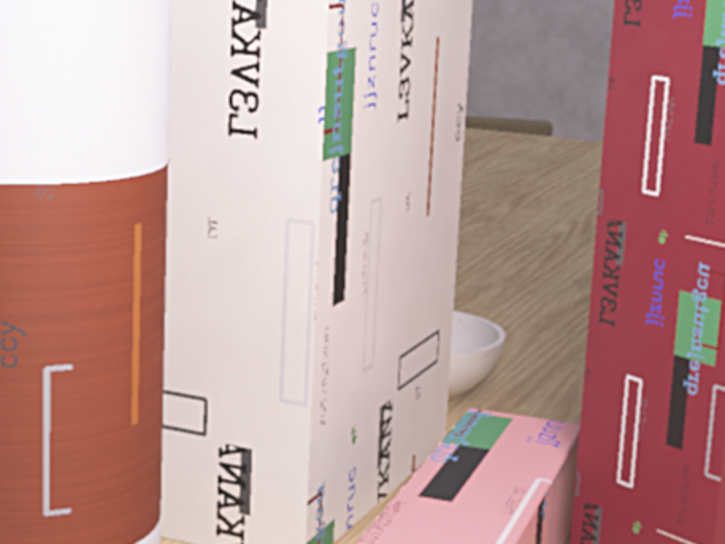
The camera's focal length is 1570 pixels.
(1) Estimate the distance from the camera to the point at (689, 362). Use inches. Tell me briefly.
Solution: Roughly 20.4 inches.
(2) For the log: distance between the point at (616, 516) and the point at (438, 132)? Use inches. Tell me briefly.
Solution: Around 6.9 inches.
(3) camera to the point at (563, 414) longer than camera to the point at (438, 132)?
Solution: yes
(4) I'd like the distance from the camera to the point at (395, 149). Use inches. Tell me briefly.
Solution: About 23.4 inches.
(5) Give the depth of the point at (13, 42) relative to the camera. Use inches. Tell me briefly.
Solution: Depth: 16.6 inches.
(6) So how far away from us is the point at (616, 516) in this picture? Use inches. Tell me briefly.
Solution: 21.6 inches from the camera.
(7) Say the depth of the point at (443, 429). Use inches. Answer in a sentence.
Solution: The depth is 27.4 inches.
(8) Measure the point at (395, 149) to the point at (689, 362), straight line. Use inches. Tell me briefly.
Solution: Just about 5.6 inches.
